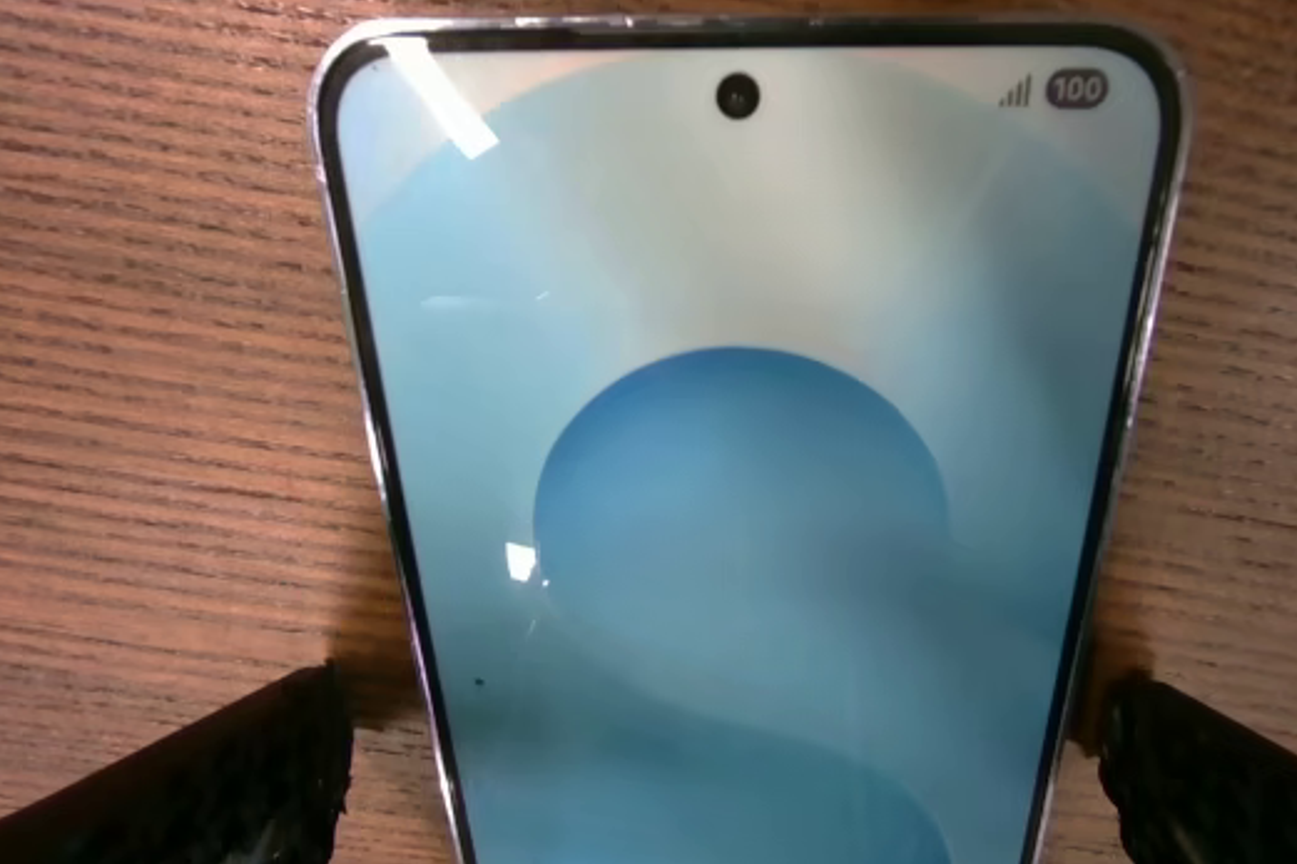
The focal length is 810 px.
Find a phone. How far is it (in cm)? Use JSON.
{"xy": [753, 252], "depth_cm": 7.2}
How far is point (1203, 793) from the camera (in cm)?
7.9
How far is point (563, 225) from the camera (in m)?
0.071
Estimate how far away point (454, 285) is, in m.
0.073
